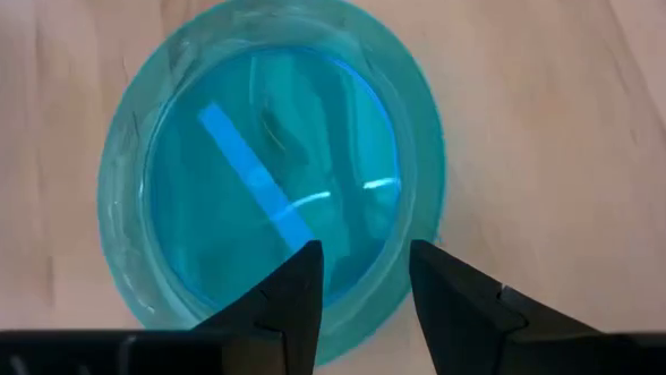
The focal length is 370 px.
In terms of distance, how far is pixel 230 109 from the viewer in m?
0.168

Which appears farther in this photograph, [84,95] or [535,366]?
[84,95]

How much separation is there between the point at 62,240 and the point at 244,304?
0.177 m

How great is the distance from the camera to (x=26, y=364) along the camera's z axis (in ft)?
0.111

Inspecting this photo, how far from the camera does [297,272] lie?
0.080 meters

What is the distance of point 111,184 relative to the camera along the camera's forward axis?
0.582 ft

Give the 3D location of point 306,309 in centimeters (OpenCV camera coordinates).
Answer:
(-0.5, 2.4, 7.1)

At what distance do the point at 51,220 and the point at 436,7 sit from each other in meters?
0.217

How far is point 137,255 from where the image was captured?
6.60 inches

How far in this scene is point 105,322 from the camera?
174 mm

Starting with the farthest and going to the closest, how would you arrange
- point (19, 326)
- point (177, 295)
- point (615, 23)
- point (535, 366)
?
point (19, 326) > point (177, 295) > point (615, 23) > point (535, 366)

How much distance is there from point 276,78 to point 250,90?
0.013 m

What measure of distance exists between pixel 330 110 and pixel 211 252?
0.262 ft

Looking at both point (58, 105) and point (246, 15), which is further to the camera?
point (58, 105)

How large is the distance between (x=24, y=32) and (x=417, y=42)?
23.9cm

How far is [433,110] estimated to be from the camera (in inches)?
5.35

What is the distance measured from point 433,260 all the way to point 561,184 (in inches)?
2.59

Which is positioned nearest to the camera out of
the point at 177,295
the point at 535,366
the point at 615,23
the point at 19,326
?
the point at 535,366

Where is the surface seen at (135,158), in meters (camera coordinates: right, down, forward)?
(-0.095, -0.014, 0.177)

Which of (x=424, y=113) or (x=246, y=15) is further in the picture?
(x=246, y=15)

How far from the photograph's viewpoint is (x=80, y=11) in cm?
21.3

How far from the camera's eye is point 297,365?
0.065 meters

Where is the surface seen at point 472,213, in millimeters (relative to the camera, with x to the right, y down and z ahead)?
(51, 9, 131)
